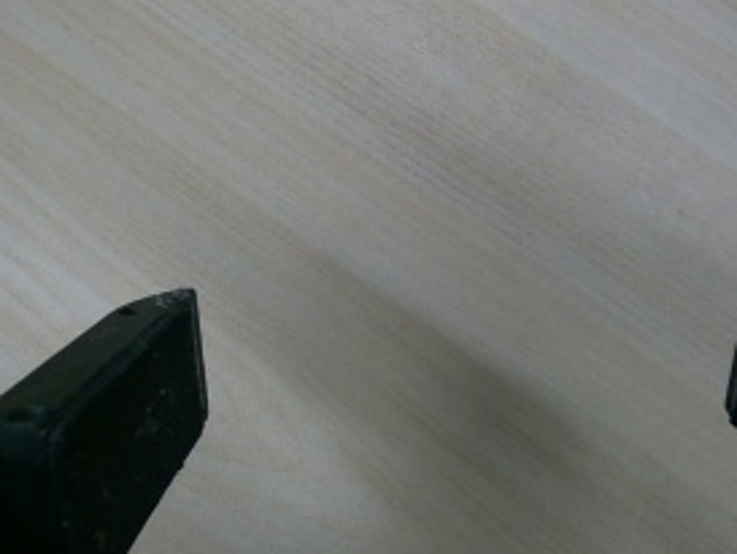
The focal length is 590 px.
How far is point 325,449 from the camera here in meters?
0.155

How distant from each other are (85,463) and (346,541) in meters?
0.103

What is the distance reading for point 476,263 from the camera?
0.511ft

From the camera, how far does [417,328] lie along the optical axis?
0.511 feet

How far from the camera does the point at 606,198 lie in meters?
0.154

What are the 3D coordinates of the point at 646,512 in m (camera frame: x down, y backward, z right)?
(0.061, -0.146, 0.072)

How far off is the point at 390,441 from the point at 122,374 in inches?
3.73

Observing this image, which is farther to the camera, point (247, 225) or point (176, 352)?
point (247, 225)

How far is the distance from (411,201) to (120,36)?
3.76 inches

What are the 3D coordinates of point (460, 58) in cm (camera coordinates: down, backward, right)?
(-6.1, -16.1, 2.6)

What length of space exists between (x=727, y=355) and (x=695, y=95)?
71 mm

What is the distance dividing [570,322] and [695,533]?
62 millimetres

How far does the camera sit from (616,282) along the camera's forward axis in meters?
0.152

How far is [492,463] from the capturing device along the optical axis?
0.151 metres

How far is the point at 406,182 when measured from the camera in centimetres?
15.9

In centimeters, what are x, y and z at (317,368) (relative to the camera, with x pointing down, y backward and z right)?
(2.4, -15.7, -1.3)

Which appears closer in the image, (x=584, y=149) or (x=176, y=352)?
(x=176, y=352)

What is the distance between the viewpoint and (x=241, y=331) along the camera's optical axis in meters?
0.160

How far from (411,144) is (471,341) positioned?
5.6cm

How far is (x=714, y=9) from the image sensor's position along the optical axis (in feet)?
0.508
